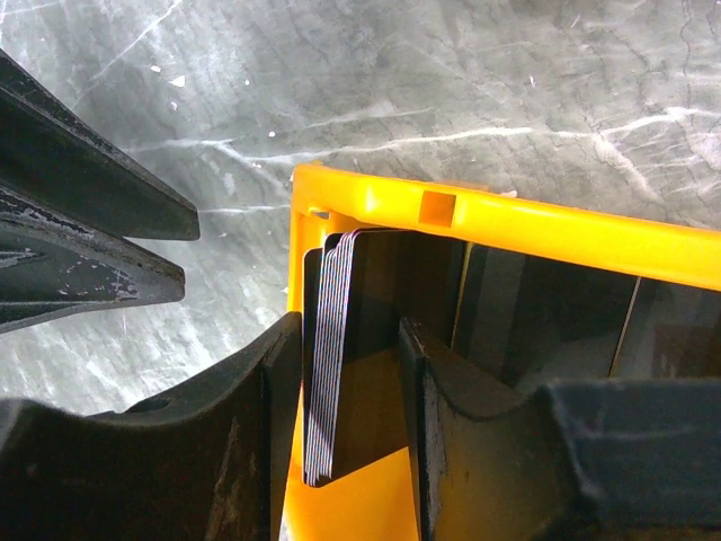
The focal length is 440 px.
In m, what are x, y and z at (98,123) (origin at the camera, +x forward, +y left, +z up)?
(0.205, 0.127, 0.067)

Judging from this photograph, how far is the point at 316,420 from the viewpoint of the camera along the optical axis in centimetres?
14.3

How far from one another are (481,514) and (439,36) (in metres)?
0.15

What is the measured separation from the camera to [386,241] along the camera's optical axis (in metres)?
0.13

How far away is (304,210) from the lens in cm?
14.0

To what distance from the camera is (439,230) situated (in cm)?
9.8

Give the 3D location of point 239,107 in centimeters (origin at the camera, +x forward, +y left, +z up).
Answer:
(18.3, 5.4, 6.6)

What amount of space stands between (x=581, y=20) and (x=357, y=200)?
0.10 meters

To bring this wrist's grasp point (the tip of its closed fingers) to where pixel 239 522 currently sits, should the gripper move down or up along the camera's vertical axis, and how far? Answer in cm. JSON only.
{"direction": "down", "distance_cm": 3.1}

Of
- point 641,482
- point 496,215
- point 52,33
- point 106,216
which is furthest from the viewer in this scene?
point 52,33

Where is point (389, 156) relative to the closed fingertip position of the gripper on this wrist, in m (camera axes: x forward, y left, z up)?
(0.019, -0.011, 0.059)

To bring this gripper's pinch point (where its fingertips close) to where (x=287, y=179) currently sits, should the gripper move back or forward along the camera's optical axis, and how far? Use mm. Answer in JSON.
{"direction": "forward", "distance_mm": 33}

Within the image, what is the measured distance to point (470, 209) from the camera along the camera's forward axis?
0.09 m

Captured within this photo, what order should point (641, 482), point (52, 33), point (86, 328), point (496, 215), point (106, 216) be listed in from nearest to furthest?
point (641, 482), point (496, 215), point (106, 216), point (52, 33), point (86, 328)

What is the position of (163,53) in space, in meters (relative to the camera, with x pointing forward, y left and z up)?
(0.188, 0.088, 0.091)

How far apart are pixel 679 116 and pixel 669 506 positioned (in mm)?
150

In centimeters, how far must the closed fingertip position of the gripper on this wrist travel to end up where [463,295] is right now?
3.7

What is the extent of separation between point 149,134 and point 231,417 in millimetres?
165

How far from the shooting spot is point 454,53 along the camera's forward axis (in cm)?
15.5

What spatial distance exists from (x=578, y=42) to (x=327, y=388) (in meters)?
0.14

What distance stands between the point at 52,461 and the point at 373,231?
0.326 ft

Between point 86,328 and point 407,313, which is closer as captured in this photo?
point 407,313

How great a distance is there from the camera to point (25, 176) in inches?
4.95

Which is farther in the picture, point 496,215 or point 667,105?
point 667,105

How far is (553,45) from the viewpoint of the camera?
14.5 centimetres

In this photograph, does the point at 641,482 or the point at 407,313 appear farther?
the point at 407,313

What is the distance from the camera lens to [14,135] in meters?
0.12
